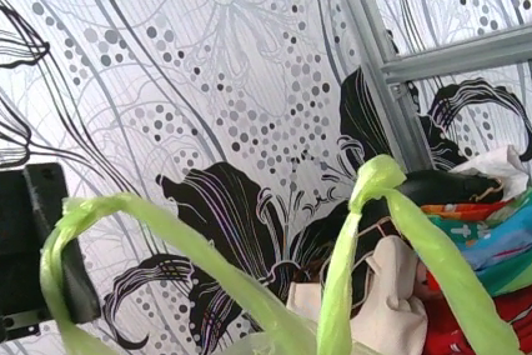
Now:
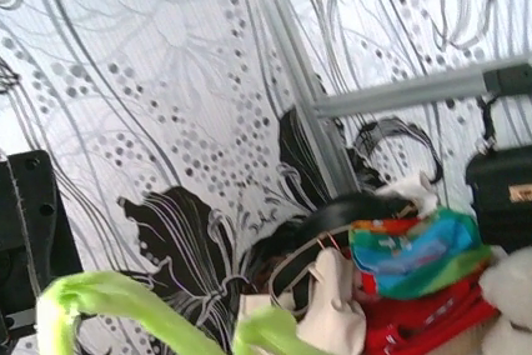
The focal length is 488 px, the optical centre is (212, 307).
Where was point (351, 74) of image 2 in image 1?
[428, 27]
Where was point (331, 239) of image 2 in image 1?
[393, 225]
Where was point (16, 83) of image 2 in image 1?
[46, 52]
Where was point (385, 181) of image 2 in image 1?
[465, 157]
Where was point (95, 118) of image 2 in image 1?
[131, 88]
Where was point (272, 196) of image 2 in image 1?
[331, 173]
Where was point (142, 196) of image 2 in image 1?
[183, 174]
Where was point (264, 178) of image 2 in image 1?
[321, 152]
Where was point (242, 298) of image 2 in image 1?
[292, 286]
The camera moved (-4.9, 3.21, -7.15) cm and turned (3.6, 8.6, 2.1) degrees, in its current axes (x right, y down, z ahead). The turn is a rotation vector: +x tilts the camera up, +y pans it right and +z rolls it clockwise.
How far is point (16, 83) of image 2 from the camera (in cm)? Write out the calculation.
In image 1: (46, 52)
Lens distortion: small
With the camera's turn undone = (46, 52) rotated by (-3.6, -8.6, -2.1) degrees = (-43, 82)
Disparity in x = -43 - 16 = -59 px
Pixels from centre = -43 - 212 = -255 px
Depth = (focal length * move right - pixels from centre * move ahead) / disparity = (488 * (-4.9) - (-255) * (-7.15)) / (-59) = (-2391.2 - 1823.25) / (-59) = -4214.45 / (-59) = 71.4 cm
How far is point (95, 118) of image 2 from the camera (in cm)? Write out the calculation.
In image 1: (131, 88)
Lens distortion: small
With the camera's turn undone = (131, 88) rotated by (-3.6, -8.6, -2.1) degrees = (49, 121)
Disparity in x = 49 - 95 = -46 px
Pixels from centre = 49 - 212 = -163 px
Depth = (focal length * move right - pixels from centre * move ahead) / disparity = (488 * (-4.9) - (-163) * (-7.15)) / (-46) = (-2391.2 - 1165.45) / (-46) = -3556.65 / (-46) = 77.3 cm
